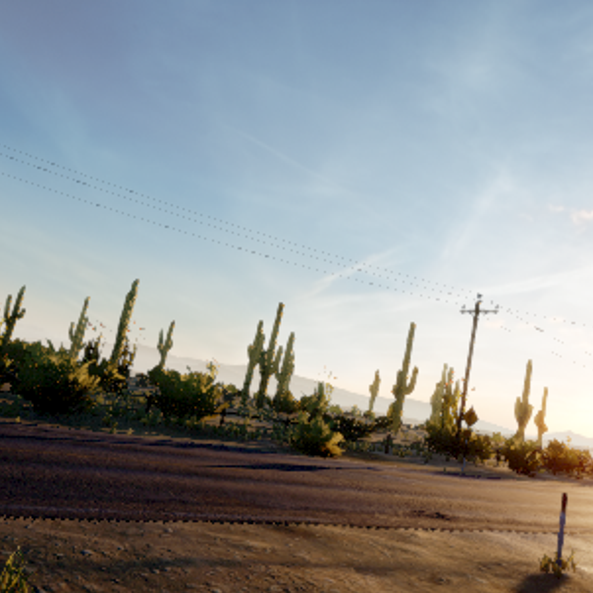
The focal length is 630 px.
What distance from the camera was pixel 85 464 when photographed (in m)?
10.7

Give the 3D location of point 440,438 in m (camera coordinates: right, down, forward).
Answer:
(7.55, 7.43, 31.70)

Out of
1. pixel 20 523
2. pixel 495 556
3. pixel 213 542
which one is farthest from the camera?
pixel 495 556

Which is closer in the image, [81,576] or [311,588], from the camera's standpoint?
[81,576]

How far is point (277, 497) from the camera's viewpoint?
1060 cm

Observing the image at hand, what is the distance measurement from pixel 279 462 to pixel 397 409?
36164 millimetres

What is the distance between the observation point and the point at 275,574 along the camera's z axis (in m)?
6.36

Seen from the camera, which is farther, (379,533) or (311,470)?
(311,470)

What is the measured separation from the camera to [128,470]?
10.9m

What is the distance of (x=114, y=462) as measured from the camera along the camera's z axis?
451 inches

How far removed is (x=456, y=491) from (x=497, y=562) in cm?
773

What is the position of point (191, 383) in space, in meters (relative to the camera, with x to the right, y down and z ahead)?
(-3.41, 3.07, 22.05)

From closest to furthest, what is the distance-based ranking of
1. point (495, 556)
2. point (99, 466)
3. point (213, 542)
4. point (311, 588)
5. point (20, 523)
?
point (311, 588)
point (20, 523)
point (213, 542)
point (495, 556)
point (99, 466)

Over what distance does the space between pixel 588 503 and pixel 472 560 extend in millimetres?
13329

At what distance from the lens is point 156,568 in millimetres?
6011

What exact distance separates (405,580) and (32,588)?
13.4 feet

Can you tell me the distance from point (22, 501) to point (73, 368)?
1095cm

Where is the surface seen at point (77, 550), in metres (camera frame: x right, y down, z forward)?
(-1.96, 2.36, 6.12)

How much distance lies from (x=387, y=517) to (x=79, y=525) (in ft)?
17.3

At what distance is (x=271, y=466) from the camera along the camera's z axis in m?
15.1

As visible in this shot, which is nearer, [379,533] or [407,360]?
[379,533]

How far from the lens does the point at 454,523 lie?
36.3 ft

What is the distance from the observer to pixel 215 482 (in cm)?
1116
